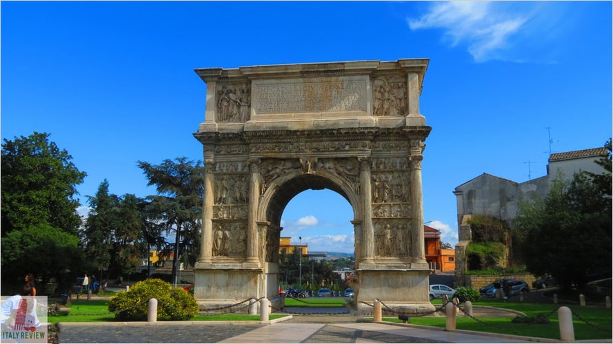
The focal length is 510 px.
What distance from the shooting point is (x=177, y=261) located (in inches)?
1821

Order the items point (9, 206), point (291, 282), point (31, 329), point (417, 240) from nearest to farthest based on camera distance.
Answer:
1. point (31, 329)
2. point (417, 240)
3. point (9, 206)
4. point (291, 282)

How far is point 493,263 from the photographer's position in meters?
48.6

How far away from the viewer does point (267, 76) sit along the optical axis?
24.4m

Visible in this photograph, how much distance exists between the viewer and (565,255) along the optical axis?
33.9 meters

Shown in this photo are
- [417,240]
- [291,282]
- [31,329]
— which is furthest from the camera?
[291,282]

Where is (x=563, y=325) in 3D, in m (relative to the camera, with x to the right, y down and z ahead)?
(6.17, 3.69, 12.34)

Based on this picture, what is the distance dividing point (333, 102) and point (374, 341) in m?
13.2

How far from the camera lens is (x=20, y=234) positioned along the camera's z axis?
109 feet

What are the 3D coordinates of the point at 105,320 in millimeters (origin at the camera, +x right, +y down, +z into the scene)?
(-7365, 5454, 18828)

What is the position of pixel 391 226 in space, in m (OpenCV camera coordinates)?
(3.75, 2.43, 22.70)

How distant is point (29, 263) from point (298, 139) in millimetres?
20941

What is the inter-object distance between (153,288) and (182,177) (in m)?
31.6

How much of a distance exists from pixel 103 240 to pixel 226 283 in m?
24.6

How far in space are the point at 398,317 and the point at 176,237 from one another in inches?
1170

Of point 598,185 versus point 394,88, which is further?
point 598,185

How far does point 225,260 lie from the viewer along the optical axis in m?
23.3

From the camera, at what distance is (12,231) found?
33.9 meters

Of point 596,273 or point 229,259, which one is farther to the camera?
point 596,273

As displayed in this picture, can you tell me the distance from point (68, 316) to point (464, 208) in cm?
4436

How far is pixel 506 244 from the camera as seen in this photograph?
51250mm

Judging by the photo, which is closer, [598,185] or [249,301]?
[249,301]

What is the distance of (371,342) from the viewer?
42.5 feet
